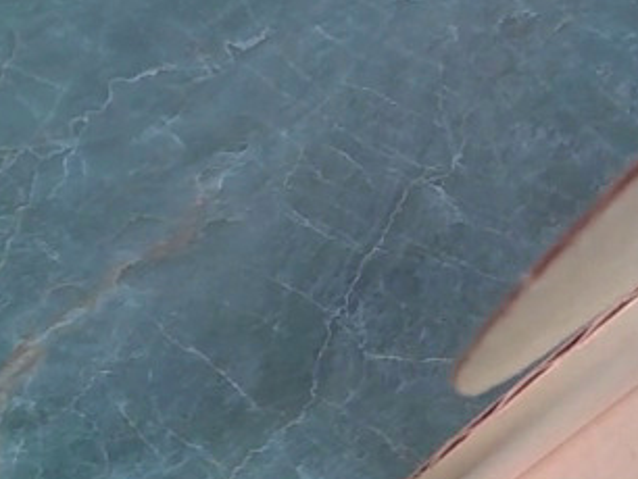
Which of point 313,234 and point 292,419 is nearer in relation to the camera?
point 292,419

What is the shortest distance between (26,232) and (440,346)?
0.341 feet

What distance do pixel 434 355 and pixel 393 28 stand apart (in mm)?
107

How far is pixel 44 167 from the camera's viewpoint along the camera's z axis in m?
0.213

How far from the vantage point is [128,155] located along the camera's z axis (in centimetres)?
21.9

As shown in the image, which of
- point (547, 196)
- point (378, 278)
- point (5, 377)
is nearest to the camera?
point (5, 377)

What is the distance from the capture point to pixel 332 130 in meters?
0.234

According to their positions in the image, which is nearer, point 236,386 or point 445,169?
point 236,386

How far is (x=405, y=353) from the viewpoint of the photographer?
207 mm

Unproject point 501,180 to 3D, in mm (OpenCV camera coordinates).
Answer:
(54, -17, 237)

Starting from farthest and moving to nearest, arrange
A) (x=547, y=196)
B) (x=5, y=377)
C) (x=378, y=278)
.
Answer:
(x=547, y=196) → (x=378, y=278) → (x=5, y=377)

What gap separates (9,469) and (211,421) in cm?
4.2

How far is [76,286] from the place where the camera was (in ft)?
0.657

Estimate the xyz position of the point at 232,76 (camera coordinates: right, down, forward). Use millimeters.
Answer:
(-24, -46, 236)

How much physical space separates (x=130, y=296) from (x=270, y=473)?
0.174 feet

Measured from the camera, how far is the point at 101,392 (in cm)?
19.0

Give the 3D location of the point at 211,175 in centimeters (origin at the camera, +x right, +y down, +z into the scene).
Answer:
(-2.7, -1.7, 22.0)

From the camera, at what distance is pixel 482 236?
227 millimetres

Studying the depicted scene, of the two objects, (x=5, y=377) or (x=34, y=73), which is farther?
(x=34, y=73)

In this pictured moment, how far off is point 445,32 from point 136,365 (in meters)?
0.141

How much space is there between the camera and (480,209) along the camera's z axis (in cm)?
23.1

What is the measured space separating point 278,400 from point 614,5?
188mm

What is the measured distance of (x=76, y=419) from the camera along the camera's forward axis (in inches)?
7.35
